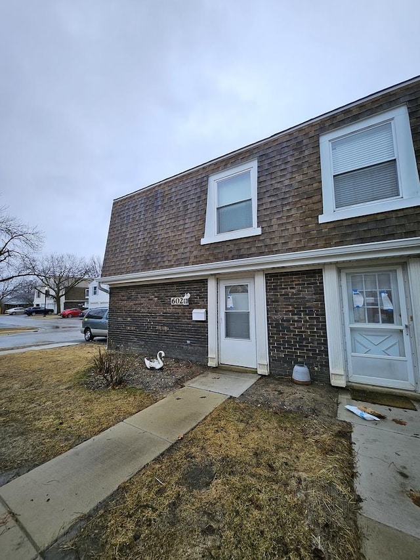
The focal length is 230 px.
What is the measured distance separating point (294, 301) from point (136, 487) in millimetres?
3938

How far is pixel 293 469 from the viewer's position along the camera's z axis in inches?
84.7

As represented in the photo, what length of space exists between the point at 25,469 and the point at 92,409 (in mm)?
1315

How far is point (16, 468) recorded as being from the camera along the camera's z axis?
90.6 inches

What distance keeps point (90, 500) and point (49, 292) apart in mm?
59475

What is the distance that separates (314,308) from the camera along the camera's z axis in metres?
4.54

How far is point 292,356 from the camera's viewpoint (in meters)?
4.68

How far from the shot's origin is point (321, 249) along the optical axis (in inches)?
171

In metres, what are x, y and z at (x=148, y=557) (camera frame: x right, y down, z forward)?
(-0.38, 1.71, 1.40)

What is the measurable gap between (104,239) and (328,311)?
72.6 m

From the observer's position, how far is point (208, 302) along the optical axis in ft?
19.0

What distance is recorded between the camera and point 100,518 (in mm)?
1676

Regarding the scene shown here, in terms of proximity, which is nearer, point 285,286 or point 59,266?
point 285,286

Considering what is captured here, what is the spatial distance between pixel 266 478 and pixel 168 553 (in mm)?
982

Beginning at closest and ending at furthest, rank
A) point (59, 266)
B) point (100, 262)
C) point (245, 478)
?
point (245, 478)
point (59, 266)
point (100, 262)

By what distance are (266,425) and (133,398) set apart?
7.61ft

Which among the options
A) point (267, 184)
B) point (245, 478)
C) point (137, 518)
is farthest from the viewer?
point (267, 184)

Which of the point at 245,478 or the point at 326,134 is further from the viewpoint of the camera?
the point at 326,134

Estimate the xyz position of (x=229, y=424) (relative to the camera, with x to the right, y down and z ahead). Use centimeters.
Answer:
(26, 191, 301)

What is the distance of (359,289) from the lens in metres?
4.28

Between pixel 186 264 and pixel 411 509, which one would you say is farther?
pixel 186 264

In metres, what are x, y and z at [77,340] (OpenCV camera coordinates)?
(-6.86, 3.12, 11.71)

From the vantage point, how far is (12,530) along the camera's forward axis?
159 centimetres
